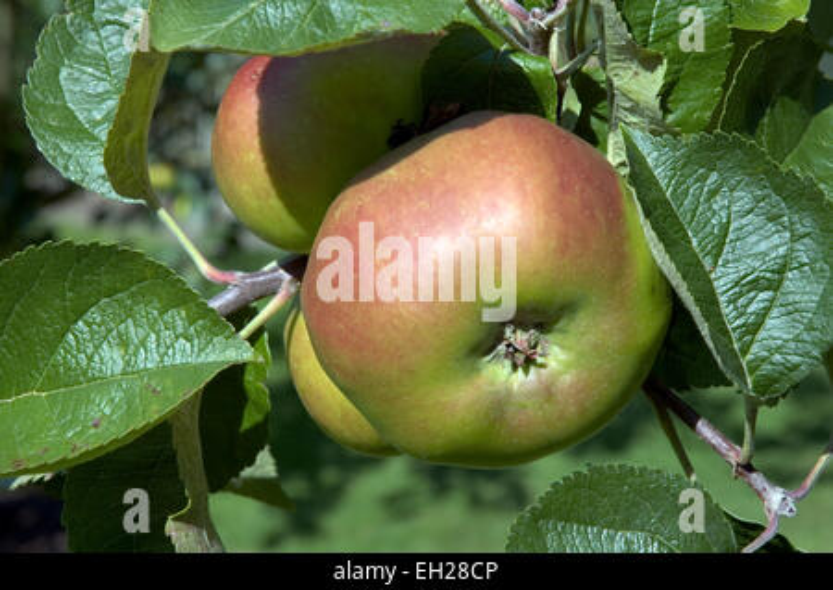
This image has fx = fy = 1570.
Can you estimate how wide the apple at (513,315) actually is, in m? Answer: 0.079 meters
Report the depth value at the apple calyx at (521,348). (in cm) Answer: 36.2 centimeters
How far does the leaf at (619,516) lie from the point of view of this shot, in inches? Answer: 14.4 inches
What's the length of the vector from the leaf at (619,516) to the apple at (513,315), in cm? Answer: 5.5 centimeters
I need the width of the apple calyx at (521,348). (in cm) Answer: 1.2 centimeters
